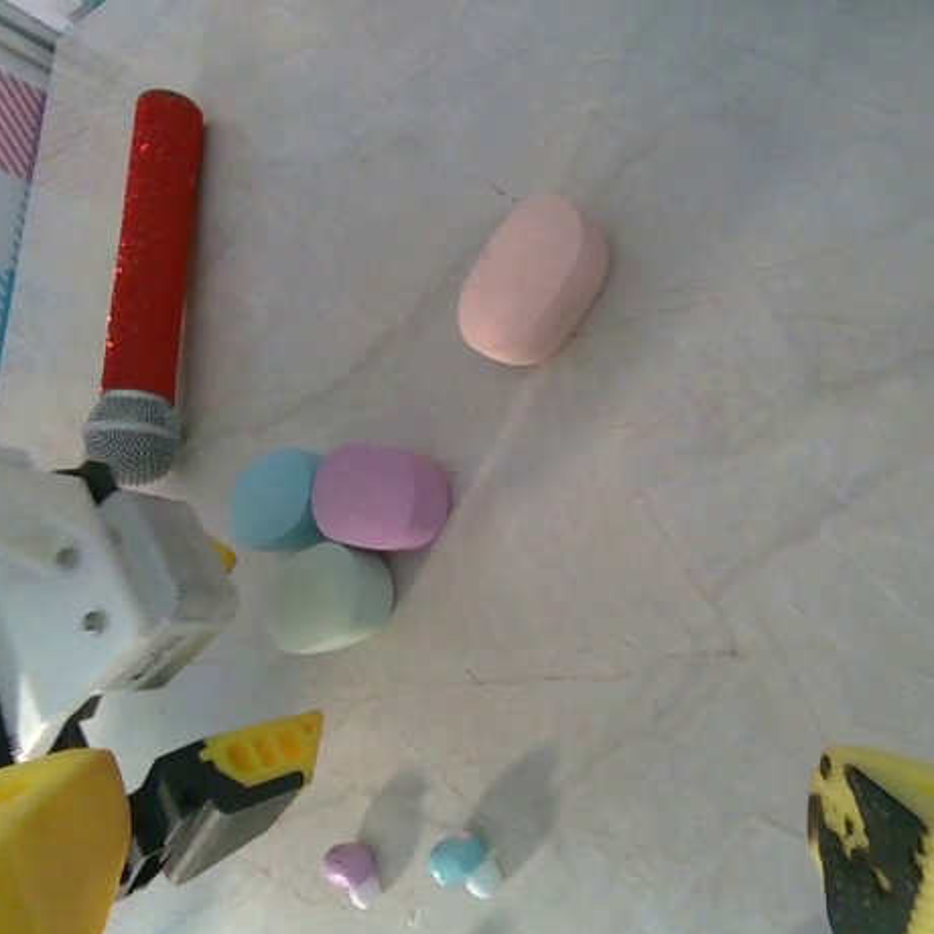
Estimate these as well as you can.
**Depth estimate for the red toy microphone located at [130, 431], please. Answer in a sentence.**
It's roughly 41.1 cm from the lens.

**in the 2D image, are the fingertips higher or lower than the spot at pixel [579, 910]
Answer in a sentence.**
The fingertips are higher in the 2D image.

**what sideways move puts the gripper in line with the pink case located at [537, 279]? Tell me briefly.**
Just about 2.6 cm to the right.

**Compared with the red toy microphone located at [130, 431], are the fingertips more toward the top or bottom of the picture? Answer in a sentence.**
The fingertips are nearer the bottom of the picture than the red toy microphone located at [130, 431].

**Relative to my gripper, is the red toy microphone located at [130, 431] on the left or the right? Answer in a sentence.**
Pretty sure it's left.

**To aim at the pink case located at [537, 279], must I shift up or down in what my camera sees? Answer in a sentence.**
That's a move up.

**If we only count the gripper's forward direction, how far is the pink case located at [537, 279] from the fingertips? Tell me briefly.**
Estimated 20.6 cm.

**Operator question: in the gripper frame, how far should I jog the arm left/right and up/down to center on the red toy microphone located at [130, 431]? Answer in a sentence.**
You'd move 17.0 cm to the left and 8.2 cm down.

